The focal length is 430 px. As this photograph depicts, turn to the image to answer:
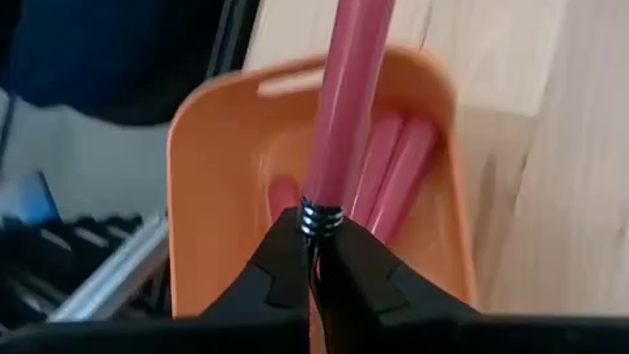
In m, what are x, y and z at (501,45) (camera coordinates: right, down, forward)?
(0.100, -0.071, 0.233)

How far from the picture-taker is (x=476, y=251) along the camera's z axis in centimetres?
23.5

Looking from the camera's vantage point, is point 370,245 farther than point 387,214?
No

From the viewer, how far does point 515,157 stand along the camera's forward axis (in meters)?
0.23

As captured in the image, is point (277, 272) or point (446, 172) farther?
point (446, 172)

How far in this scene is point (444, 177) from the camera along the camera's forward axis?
0.787ft

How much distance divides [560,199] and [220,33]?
244 millimetres

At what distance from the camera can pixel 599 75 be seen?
215mm

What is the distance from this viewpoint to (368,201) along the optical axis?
0.820 ft

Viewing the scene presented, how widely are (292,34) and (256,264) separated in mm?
242

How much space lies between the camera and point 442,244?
24.1 cm

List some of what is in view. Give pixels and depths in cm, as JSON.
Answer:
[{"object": "long pink-handled utensil", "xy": [357, 54], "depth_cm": 7.8}, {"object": "orange bin", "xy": [222, 147], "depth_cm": 25.2}]

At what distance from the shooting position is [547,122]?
22.4 cm

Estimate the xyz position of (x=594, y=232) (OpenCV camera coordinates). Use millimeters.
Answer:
(132, 26, 214)

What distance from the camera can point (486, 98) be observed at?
236 mm

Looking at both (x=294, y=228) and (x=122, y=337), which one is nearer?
(x=122, y=337)

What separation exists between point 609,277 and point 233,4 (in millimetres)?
278

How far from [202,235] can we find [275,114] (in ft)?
0.27
